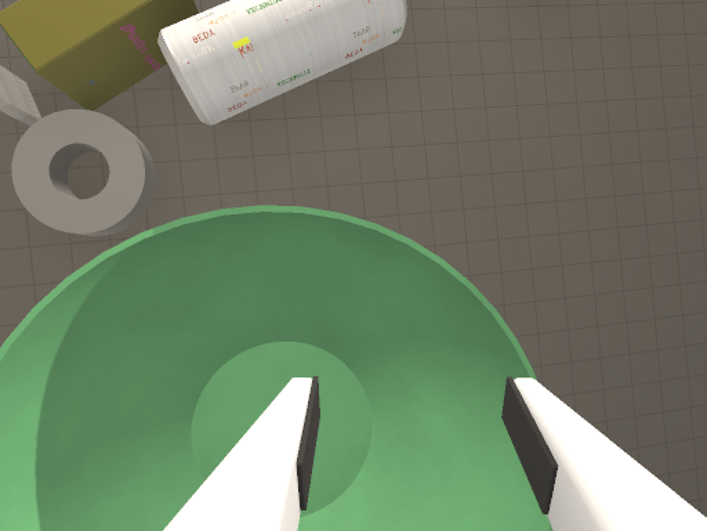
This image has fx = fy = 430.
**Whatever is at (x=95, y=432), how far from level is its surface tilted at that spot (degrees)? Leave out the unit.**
45

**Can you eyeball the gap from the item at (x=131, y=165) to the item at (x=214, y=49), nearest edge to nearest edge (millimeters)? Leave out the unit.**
38

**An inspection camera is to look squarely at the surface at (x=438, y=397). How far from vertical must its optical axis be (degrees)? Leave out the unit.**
44

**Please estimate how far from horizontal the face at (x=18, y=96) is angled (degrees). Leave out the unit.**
90

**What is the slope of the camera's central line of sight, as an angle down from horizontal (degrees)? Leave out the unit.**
83

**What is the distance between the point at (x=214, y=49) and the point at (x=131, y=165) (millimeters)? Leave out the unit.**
82

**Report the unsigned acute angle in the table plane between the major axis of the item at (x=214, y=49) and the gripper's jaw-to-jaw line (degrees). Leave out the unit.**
27

